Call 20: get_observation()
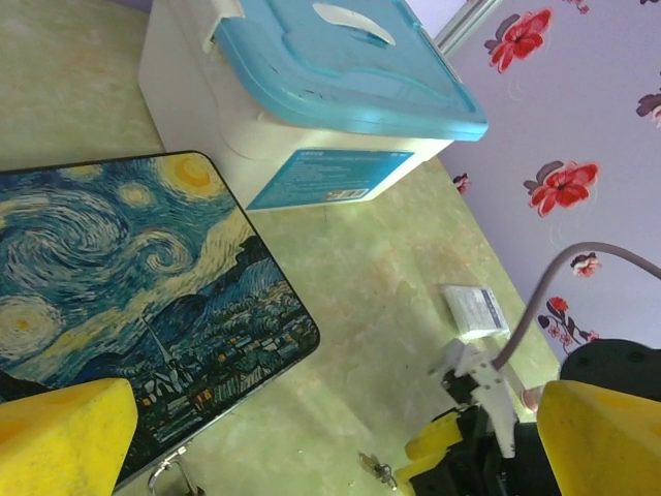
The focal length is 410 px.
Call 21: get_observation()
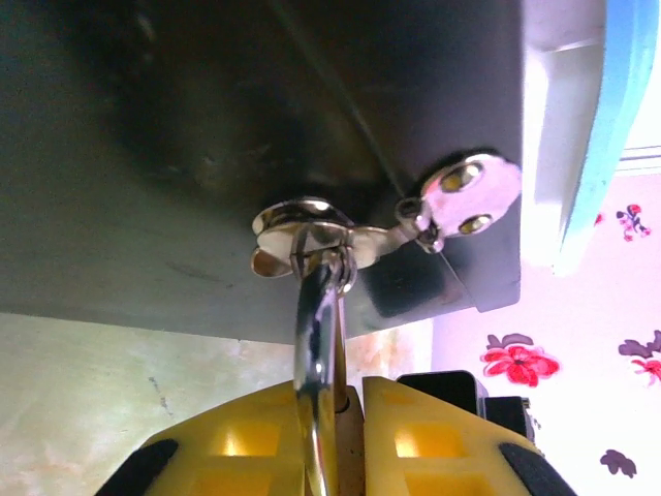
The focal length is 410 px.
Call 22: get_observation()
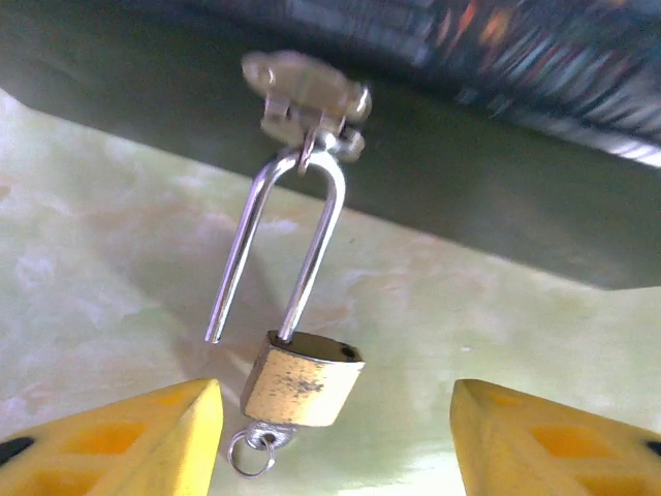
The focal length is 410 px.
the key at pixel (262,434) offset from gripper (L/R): left by 2.3cm
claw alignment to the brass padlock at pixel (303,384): left by 0.9cm and down by 1.8cm
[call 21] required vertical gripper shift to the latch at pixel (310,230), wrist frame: up by 4.0cm
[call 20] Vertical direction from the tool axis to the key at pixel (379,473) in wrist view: down
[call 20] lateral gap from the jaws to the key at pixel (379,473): right by 4.0cm
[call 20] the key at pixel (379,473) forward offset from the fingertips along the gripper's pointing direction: 14.9cm
